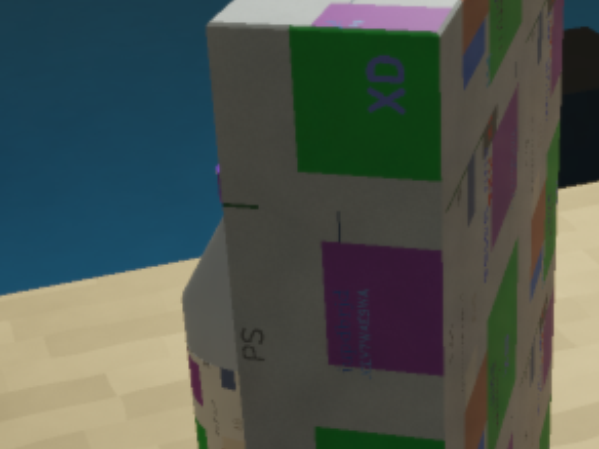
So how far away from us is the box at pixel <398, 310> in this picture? It's 31.9 cm away.
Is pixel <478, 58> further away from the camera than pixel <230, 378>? Nope
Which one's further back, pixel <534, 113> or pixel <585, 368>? It's pixel <585, 368>.
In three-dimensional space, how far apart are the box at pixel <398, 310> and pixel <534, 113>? Close to 14.4 cm.
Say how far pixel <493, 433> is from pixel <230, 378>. About 18.2 cm apart.
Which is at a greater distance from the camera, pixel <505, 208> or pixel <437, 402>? Farther: pixel <505, 208>
